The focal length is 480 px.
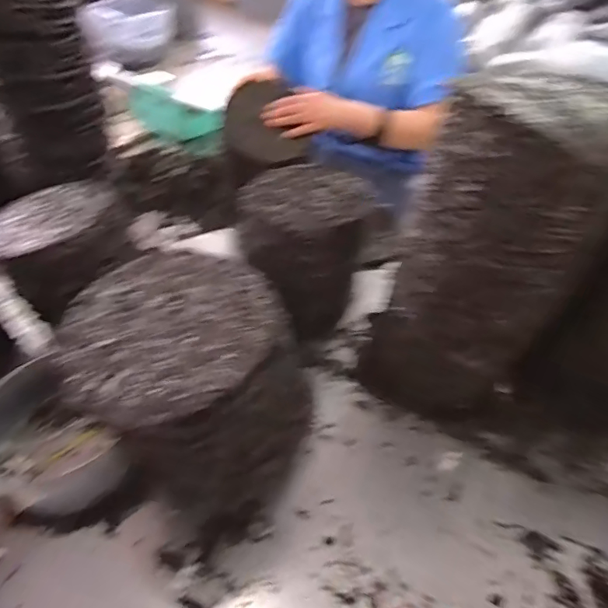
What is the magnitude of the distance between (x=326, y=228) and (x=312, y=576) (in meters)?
0.429

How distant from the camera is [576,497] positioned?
62.9 centimetres

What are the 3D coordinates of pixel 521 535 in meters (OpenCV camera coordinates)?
(0.261, 0.277, 0.589)

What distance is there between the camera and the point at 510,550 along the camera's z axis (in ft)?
1.892

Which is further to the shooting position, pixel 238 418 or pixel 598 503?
pixel 598 503

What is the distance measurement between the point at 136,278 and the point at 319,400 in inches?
13.24

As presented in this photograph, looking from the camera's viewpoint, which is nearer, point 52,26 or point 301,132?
point 52,26

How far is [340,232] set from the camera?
0.679m

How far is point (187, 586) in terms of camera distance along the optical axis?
0.538 meters

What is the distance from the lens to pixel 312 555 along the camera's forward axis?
1.858ft

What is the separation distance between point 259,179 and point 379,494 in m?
0.493

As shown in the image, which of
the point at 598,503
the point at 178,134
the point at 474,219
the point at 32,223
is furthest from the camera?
the point at 178,134

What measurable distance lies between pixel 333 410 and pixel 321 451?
0.209ft

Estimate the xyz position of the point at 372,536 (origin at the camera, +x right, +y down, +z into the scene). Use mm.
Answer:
(82, 279, 588)

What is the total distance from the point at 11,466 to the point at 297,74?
1.029 metres

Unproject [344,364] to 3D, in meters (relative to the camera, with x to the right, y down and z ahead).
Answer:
(0.064, 0.094, 0.755)

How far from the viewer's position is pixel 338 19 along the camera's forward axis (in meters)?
1.068

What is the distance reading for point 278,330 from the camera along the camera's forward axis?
46.5 centimetres

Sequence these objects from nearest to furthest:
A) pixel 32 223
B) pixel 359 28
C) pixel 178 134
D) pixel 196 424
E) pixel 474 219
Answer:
pixel 196 424
pixel 474 219
pixel 32 223
pixel 359 28
pixel 178 134

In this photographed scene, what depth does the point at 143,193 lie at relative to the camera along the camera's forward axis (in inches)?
43.86

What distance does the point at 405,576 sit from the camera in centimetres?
55.5

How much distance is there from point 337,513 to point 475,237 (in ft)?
1.222

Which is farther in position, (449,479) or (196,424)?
(449,479)
